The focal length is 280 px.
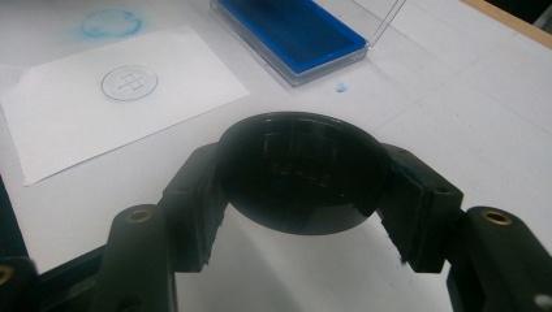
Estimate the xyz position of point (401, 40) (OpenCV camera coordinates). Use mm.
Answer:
(131, -120, 292)

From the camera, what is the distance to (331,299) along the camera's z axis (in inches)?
5.56

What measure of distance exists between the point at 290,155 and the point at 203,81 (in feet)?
0.509

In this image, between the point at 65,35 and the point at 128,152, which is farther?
the point at 65,35

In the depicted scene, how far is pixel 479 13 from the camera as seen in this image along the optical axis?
352 mm

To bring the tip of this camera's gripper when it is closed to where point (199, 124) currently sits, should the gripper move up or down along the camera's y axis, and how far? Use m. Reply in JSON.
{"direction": "up", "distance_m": 0.029}

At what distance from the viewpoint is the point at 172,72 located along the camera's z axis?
22.3 cm

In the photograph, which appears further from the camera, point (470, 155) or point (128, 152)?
point (470, 155)

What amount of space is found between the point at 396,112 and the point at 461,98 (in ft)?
0.239

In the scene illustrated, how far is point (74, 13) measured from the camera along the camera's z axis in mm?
251

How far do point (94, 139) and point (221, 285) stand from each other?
0.122 meters

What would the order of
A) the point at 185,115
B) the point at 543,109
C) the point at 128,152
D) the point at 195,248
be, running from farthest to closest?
1. the point at 543,109
2. the point at 185,115
3. the point at 128,152
4. the point at 195,248

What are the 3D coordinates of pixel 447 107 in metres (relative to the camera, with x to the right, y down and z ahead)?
(0.146, -0.041, 0.240)

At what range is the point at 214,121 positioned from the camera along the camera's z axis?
199 mm

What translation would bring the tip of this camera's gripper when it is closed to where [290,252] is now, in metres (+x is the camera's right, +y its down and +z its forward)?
(0.000, 0.046, 0.040)

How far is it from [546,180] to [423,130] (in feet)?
0.300

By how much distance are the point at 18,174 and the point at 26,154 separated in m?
0.014

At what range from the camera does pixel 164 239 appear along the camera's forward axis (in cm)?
6.1

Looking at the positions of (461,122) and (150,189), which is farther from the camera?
(461,122)

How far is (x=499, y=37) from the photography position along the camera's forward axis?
324mm

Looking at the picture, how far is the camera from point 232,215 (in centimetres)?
16.1

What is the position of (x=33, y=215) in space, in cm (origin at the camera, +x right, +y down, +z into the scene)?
(-12.7, 3.1, 14.8)

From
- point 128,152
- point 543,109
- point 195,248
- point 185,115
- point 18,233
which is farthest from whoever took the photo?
point 543,109

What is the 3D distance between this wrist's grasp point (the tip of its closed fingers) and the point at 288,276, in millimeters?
65

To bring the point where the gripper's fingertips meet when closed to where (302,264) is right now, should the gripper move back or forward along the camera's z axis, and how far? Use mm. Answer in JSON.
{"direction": "forward", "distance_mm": 37}

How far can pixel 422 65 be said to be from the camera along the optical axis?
0.271 m

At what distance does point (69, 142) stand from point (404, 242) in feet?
0.634
